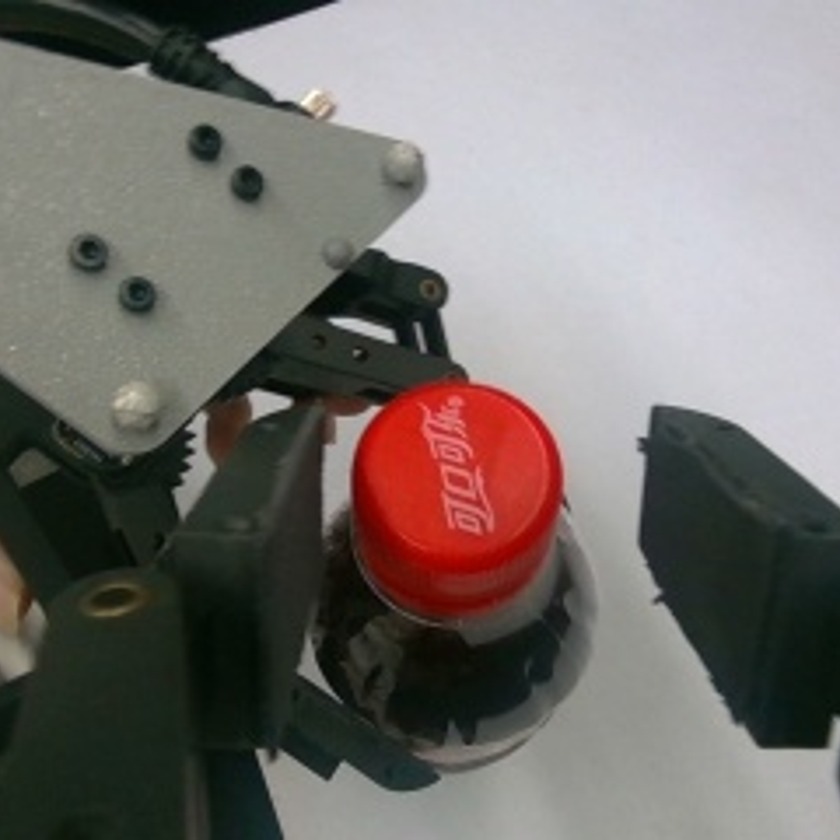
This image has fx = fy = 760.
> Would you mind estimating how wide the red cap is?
Roughly 2.4 centimeters
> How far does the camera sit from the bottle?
Roughly 9.4 centimeters
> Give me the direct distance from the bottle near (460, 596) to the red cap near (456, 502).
Roughly 1.3 centimeters
